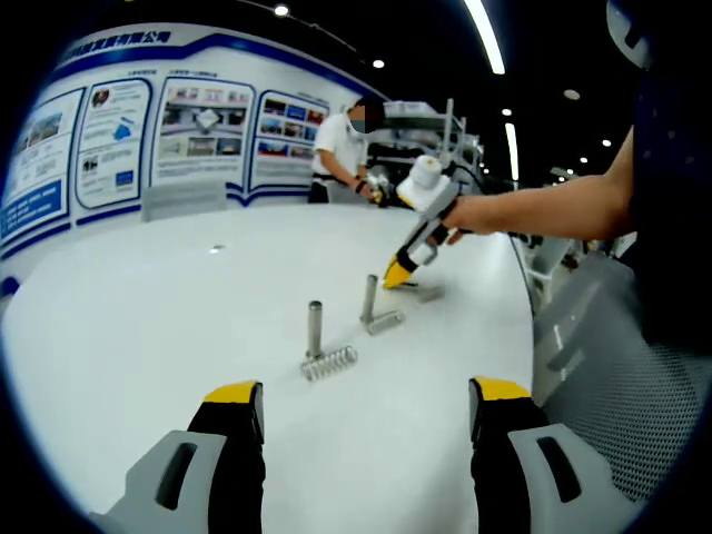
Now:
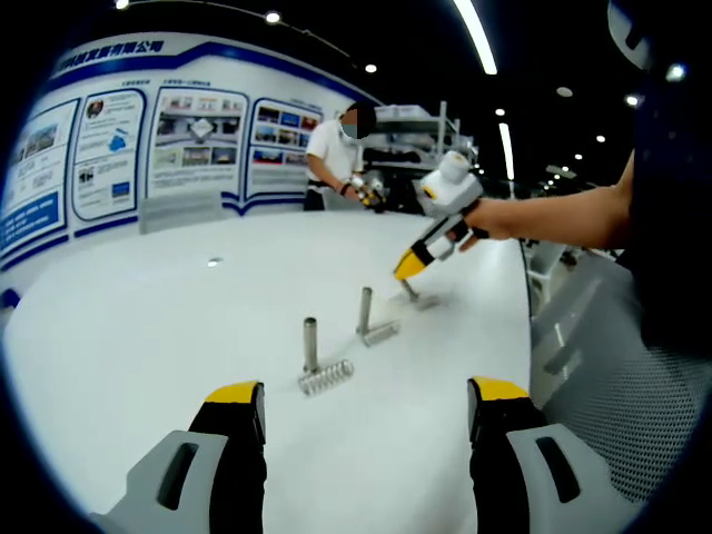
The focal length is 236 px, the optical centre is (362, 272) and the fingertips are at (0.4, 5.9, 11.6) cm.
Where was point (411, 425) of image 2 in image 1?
[413, 416]
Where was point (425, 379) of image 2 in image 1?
[428, 370]
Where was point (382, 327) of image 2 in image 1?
[386, 315]
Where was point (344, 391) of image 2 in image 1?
[347, 379]
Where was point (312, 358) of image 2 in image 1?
[315, 344]
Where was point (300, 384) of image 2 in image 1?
[303, 370]
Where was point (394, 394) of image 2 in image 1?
[397, 383]
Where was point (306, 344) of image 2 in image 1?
[310, 328]
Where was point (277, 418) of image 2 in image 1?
[279, 407]
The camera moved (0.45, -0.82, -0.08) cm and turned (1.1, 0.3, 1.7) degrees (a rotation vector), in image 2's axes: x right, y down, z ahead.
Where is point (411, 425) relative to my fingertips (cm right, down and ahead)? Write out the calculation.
In image 1: (413, 416)
Lens distortion: too large to triangulate
Depth ≈ 16.0 cm
Right of the camera ≈ 4.0 cm
Down from the camera ≈ 12.4 cm
From the fingertips = (right, down, depth) - fingertips = (4.0, 12.4, 16.0) - (0.4, 5.9, 11.6) = (3.6, 6.5, 4.4) cm
If I closed now, would that point be between the fingertips? no
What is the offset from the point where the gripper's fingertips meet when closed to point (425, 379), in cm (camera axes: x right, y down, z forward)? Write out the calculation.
In image 1: (428, 370)
Lens distortion: small
Without the rotation = (428, 370) rotated by (-1.1, -0.3, -1.7) degrees = (430, 373)
Shift in y = 373 - 379 = -6 px, too small to triangulate
Depth ≈ 21.2 cm
Right of the camera ≈ 6.3 cm
Down from the camera ≈ 10.7 cm
From the fingertips = (right, down, depth) - fingertips = (6.3, 10.7, 21.2) - (0.4, 5.9, 11.6) = (5.9, 4.8, 9.6) cm
If I closed now, would that point be between the fingertips? no
